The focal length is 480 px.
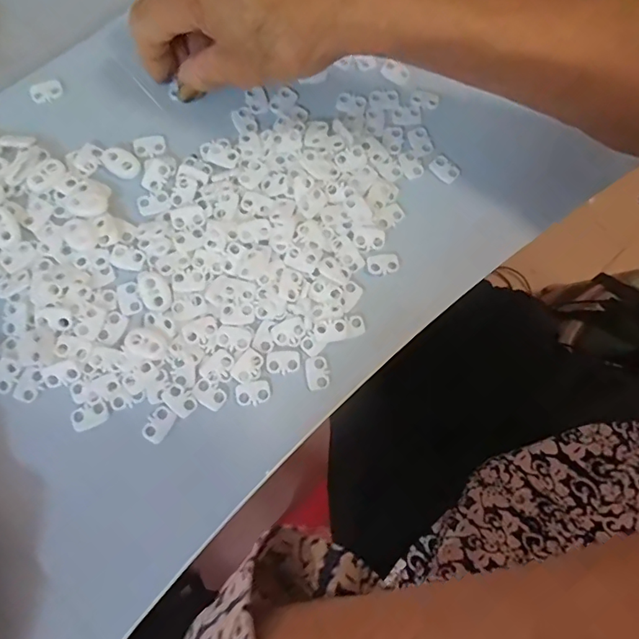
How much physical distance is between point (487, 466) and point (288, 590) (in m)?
0.216

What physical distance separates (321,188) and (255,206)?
0.040m

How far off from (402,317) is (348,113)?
0.131 meters

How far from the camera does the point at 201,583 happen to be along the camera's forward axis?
932mm

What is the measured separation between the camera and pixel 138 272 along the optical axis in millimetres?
265

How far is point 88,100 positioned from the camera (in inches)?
11.33

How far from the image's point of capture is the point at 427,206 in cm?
28.8

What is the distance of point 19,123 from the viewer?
0.279 m

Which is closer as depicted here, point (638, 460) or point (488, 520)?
point (638, 460)

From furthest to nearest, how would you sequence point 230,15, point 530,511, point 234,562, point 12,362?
point 234,562
point 530,511
point 12,362
point 230,15

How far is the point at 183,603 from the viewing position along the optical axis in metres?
0.906

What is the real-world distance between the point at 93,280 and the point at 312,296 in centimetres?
12.0

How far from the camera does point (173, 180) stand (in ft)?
0.914

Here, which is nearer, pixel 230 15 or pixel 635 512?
pixel 230 15

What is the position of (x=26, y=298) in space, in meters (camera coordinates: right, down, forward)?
(-0.157, -0.011, 0.257)

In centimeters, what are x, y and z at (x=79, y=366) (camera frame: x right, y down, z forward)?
(-12.5, 2.4, 25.1)

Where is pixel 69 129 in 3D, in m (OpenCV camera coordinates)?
(-0.147, -0.111, 0.282)

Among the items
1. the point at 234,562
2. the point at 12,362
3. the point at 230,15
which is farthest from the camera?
the point at 234,562

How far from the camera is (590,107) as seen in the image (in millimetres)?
227

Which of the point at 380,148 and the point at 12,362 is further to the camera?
the point at 380,148

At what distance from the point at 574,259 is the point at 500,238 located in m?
0.914

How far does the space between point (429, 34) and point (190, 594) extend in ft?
3.293

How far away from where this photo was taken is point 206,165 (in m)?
0.281
